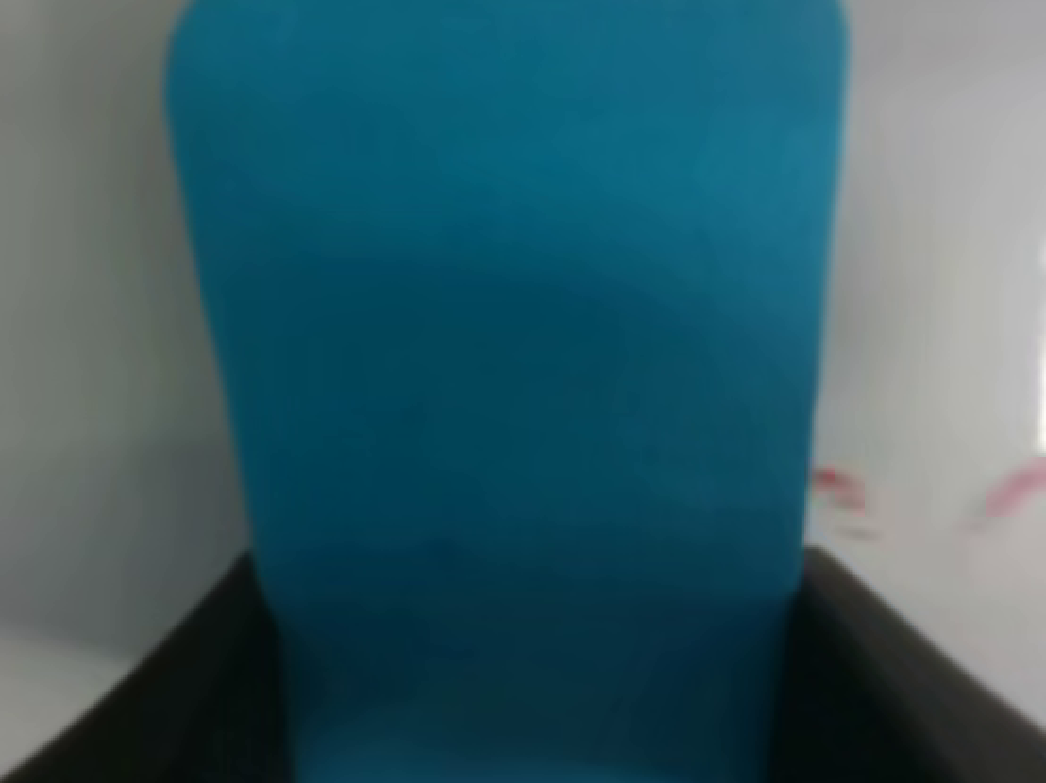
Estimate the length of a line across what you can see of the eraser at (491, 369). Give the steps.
Real size: about 4.9 cm
Endpoints: (221, 369), (818, 369)
Size in the image = 818 - 221 = 597 px
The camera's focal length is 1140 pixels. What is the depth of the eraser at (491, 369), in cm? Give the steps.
Depth = focal length * real size / size in the image = 1140 * 4.9 / 597 = 9.4 cm
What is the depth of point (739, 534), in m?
0.099
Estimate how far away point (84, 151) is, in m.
0.107
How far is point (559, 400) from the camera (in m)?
0.095
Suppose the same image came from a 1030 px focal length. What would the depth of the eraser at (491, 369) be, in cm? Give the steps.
Depth = focal length * real size / size in the image = 1030 * 4.9 / 597 = 8.5 cm
